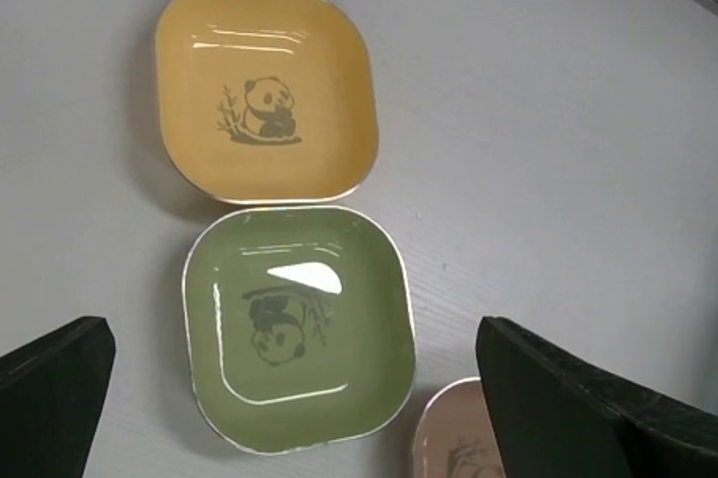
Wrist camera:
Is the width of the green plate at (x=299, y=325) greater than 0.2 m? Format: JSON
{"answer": false}

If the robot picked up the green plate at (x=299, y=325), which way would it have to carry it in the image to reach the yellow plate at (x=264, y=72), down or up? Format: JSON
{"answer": "up"}

